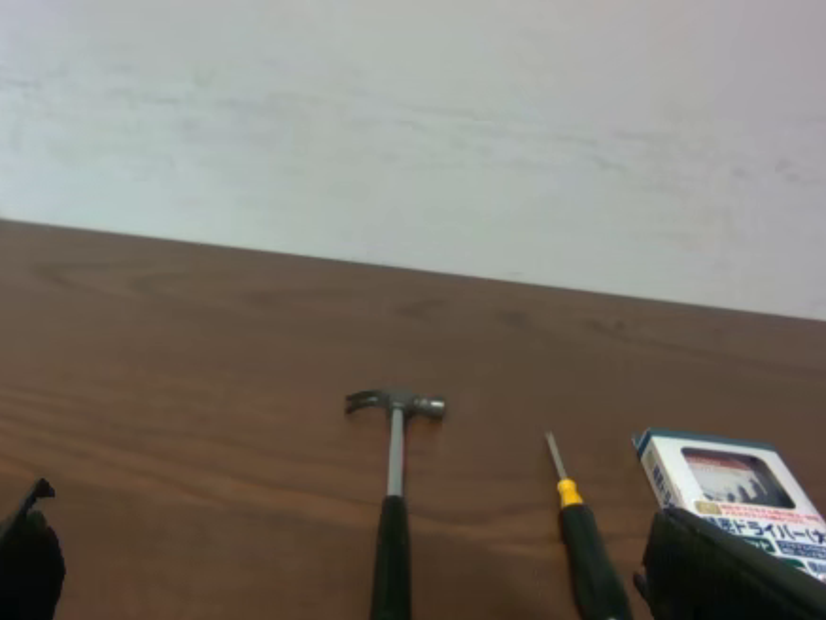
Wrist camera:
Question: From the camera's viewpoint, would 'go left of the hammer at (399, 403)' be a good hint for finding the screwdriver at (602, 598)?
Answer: No.

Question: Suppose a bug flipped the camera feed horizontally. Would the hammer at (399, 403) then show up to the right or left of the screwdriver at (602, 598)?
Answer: Right.

